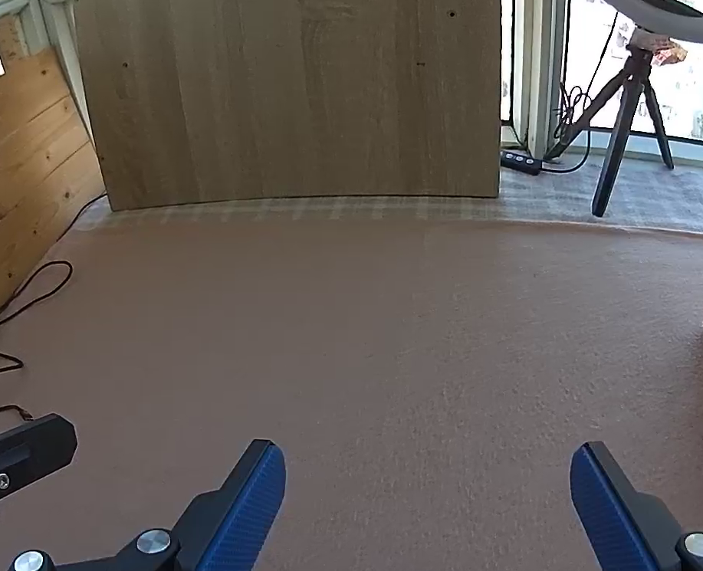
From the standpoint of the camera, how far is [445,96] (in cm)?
47.0

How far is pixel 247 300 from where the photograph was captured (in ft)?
1.465

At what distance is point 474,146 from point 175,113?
37.3 cm

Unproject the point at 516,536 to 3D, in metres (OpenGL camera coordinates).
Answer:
(0.095, -0.151, -0.243)

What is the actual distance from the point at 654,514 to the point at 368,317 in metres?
0.337

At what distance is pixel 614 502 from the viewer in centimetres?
7.6

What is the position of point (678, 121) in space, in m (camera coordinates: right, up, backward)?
(0.458, 0.252, -0.537)

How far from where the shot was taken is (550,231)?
0.451 meters

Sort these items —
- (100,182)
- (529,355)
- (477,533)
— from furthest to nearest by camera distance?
1. (100,182)
2. (529,355)
3. (477,533)

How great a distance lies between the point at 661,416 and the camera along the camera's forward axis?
277 mm

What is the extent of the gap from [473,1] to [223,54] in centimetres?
28.6

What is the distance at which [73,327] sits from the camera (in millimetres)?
468

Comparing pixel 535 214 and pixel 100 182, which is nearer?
pixel 535 214

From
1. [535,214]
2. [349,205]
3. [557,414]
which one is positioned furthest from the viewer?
[349,205]

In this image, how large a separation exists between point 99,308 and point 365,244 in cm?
30.8

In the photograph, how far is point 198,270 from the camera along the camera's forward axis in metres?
0.499

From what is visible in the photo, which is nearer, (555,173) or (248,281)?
(248,281)

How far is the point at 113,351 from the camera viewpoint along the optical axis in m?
0.427

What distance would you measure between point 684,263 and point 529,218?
0.173 meters

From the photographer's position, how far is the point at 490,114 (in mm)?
466

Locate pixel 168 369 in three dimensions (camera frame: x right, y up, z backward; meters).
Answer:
(-0.166, -0.071, -0.398)

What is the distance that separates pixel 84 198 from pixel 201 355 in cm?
47.4

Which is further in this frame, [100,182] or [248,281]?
[100,182]
